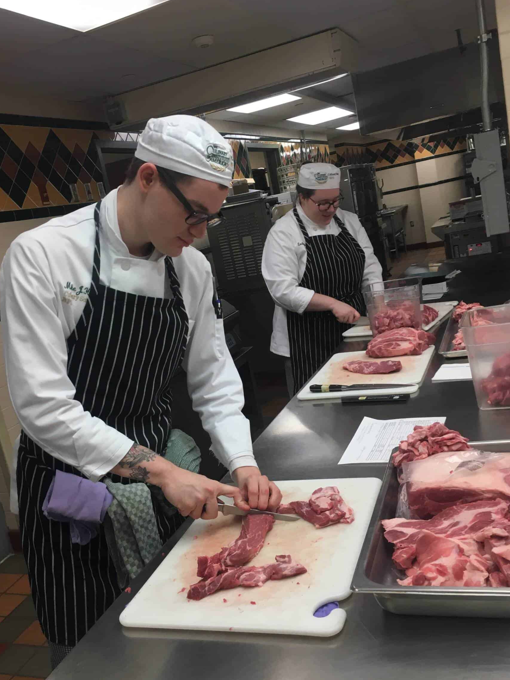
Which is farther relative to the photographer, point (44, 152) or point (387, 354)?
point (44, 152)

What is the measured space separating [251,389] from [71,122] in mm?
2491

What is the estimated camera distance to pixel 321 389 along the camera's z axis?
88.2 inches

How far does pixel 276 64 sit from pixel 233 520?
399 cm

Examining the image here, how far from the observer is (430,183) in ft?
48.4

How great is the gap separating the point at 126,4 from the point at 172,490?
271 cm

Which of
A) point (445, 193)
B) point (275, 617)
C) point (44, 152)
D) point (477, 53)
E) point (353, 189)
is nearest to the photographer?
point (275, 617)

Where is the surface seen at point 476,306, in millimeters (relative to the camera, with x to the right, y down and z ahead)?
(995, -150, 2746)

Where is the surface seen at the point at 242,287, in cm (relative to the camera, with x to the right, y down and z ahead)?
(-11, -48, 556)

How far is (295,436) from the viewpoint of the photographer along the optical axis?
1.91m

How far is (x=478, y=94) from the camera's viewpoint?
339 cm

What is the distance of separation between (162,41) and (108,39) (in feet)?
1.33

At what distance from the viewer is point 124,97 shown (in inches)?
193

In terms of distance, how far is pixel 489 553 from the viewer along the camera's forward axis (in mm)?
1014

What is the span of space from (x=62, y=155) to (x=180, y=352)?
10.8ft

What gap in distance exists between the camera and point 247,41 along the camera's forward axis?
14.0 ft

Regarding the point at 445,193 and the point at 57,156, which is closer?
the point at 57,156

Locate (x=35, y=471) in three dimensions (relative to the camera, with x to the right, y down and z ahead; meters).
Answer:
(-0.61, 0.37, 1.68)

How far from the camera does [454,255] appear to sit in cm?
509

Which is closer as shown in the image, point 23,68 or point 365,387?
point 365,387

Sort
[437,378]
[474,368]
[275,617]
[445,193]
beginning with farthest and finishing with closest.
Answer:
[445,193]
[437,378]
[474,368]
[275,617]

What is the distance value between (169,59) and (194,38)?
40 cm

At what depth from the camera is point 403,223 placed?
14.9m
